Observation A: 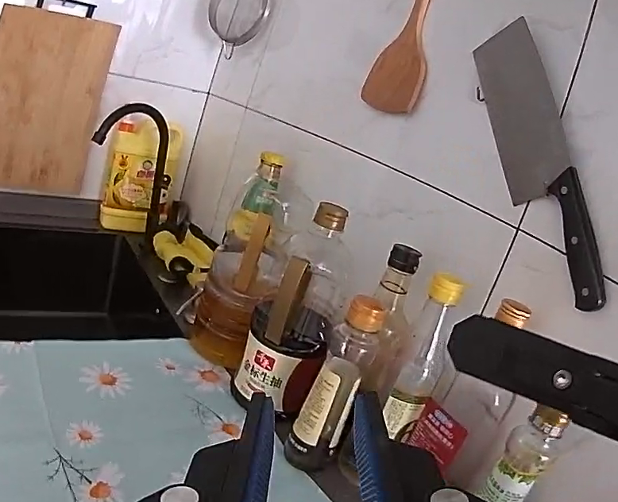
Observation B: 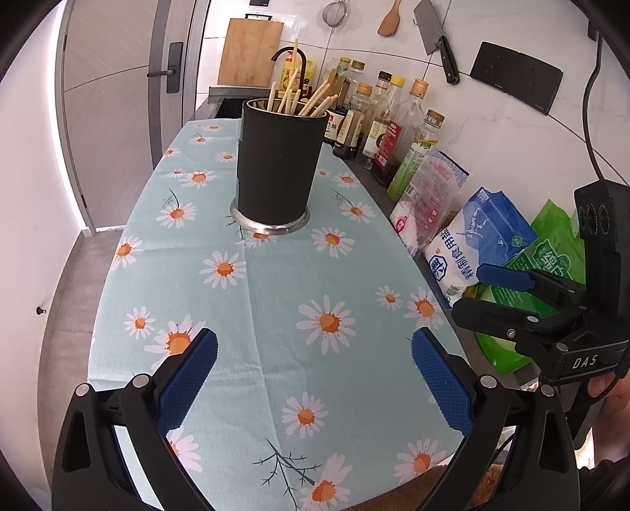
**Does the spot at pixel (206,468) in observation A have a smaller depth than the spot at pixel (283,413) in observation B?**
Yep.

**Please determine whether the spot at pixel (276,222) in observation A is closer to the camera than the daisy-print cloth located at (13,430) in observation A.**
Nope.

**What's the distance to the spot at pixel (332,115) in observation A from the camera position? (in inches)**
26.9 in.

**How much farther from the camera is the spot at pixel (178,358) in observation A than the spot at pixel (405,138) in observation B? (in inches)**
7.3 in.

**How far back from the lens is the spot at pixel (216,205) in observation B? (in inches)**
13.4 in.

